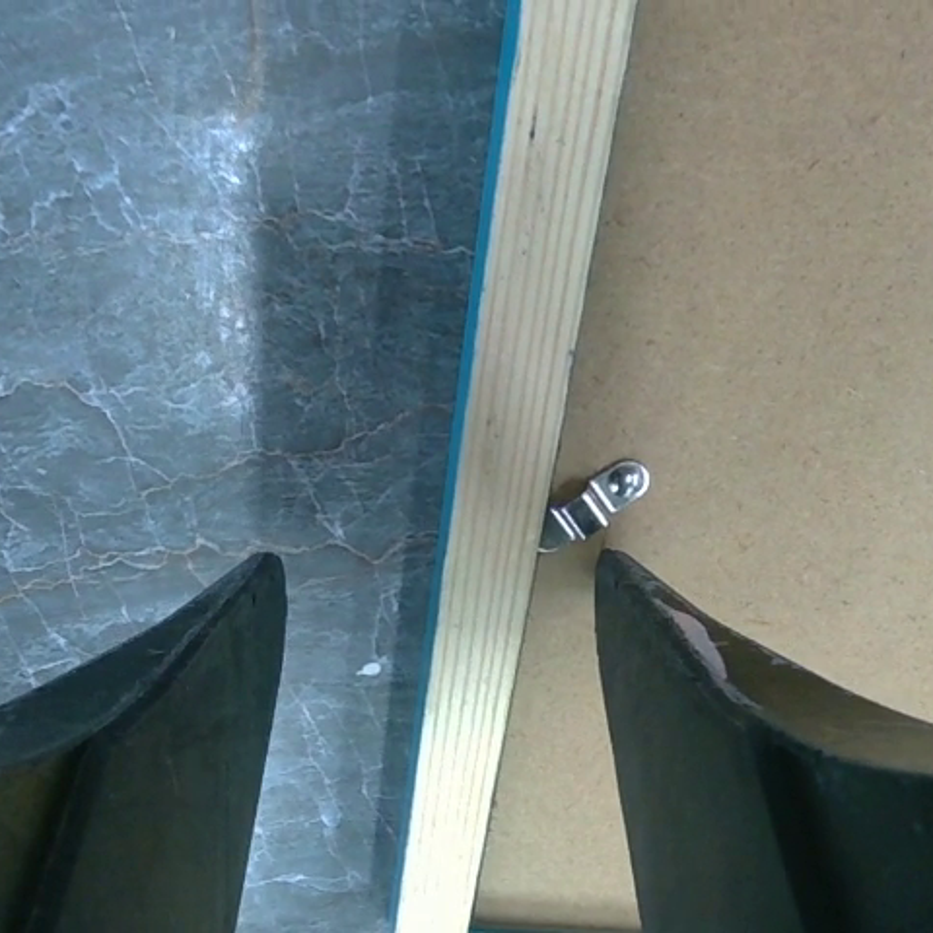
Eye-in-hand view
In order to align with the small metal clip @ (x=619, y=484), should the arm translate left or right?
right

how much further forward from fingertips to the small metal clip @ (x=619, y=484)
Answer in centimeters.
1.5cm

